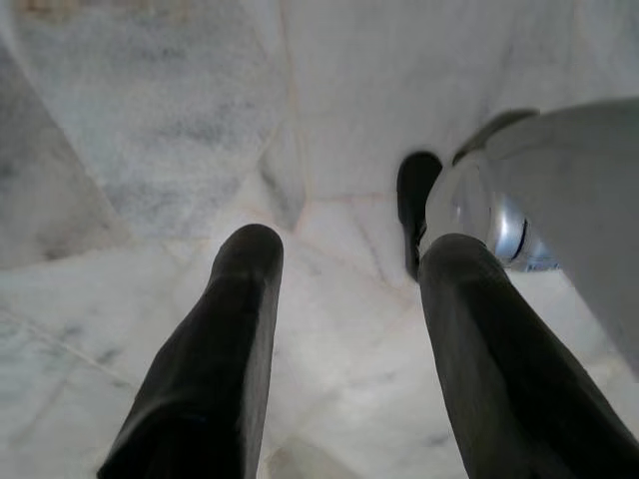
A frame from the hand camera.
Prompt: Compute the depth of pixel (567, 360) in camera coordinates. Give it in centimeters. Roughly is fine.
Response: 6 cm

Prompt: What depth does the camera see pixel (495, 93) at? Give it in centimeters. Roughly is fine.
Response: 57 cm

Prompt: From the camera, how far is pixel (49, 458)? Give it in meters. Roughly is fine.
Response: 0.76 m

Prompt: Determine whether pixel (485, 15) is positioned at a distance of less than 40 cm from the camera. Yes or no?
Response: no

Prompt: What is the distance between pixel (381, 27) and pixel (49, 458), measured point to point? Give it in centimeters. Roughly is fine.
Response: 93 cm

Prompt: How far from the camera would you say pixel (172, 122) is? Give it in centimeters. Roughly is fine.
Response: 59 cm

